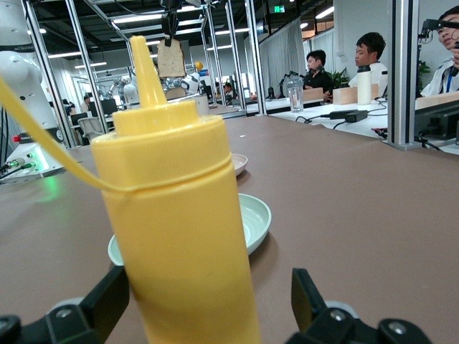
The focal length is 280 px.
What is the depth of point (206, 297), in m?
0.121
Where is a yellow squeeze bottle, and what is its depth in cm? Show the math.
Position in the image: (177, 226)
Edge pixels: (106, 208), (235, 181)
Size in pixels = sqrt((235 - 106)^2 + (208 - 181)^2) = 132 px
Physical size: about 5.6 cm
Depth = focal length * physical size / size in pixels = 280 * 5.6 / 132 = 11.9 cm
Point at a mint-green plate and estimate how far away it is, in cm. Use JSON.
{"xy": [255, 211], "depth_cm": 37.5}
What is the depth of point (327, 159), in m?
0.613
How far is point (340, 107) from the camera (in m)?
1.518
